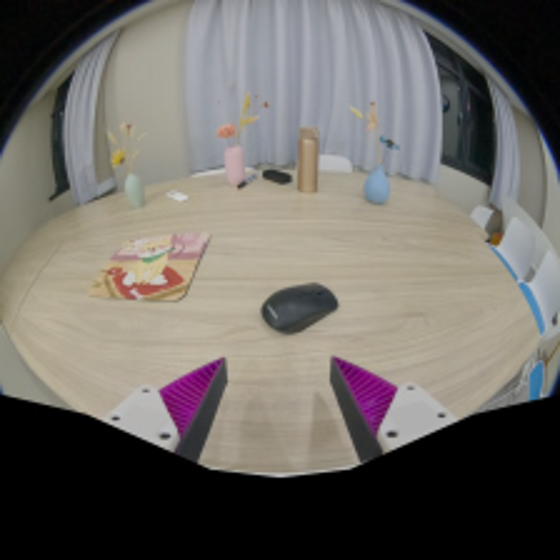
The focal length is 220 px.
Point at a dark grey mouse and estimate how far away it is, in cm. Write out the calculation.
Position in the image: (291, 311)
Endpoints: (289, 288), (308, 326)
Span in pixels = sqrt((308 - 289)**2 + (326 - 288)**2) = 42 px
Actual span ~ 5.7 cm
Depth = focal length * actual span / span in pixels = 220 * 5.7 / 42 = 29.9 cm
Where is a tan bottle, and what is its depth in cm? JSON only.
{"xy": [308, 163], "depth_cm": 59.7}
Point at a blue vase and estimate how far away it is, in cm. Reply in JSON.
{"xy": [376, 188], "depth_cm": 56.9}
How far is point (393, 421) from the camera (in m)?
0.069
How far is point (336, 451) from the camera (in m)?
0.164
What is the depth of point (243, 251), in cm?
41.9
